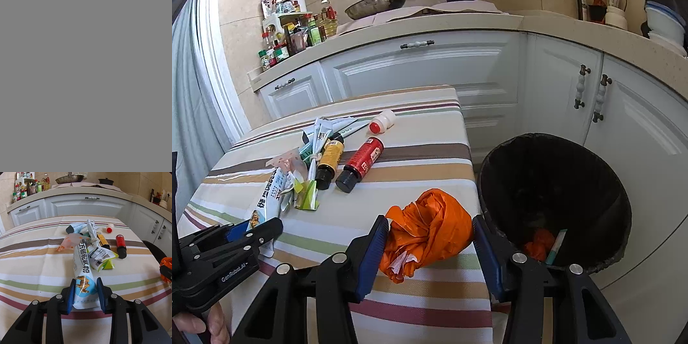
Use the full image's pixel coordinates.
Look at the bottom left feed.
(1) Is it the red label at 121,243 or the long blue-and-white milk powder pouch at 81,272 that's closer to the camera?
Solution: The long blue-and-white milk powder pouch
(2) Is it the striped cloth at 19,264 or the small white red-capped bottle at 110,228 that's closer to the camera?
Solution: The striped cloth
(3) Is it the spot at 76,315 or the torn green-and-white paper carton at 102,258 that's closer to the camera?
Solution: The spot at 76,315
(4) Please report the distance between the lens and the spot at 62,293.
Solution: 8.3 centimetres
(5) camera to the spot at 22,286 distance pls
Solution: 11.0 centimetres
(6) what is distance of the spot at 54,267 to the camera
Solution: 14.6 centimetres
